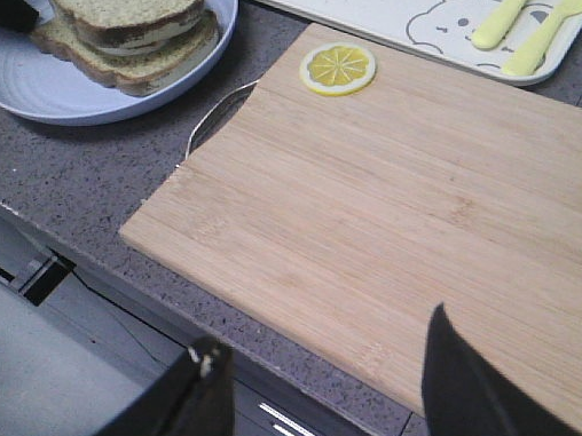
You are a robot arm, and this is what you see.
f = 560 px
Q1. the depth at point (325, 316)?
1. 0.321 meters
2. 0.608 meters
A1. 1

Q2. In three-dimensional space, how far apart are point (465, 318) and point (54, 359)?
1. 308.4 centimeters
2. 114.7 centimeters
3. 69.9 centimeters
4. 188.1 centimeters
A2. 2

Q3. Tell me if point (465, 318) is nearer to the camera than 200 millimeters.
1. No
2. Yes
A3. 1

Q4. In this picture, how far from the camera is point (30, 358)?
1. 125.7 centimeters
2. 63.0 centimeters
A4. 1

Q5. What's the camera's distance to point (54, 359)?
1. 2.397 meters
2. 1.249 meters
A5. 2

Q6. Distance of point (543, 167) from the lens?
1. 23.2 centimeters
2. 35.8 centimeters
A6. 2

